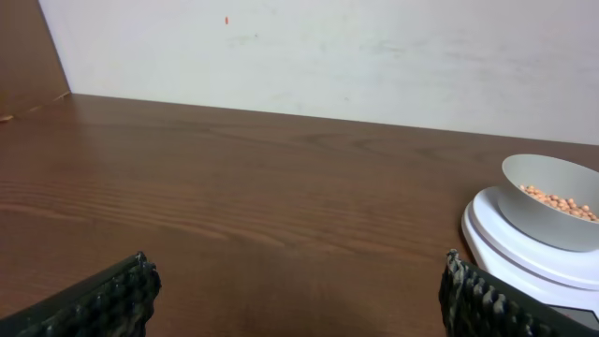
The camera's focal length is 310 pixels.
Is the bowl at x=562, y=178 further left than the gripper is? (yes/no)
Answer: no
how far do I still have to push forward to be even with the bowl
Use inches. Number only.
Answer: 9.2
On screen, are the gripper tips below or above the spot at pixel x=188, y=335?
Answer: above
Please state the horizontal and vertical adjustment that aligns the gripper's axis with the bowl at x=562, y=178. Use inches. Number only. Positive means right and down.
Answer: 11.7, 3.5
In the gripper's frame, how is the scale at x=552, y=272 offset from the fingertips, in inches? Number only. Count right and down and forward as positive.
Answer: 8.9, 5.1, 5.2
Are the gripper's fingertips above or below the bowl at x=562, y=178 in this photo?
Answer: below
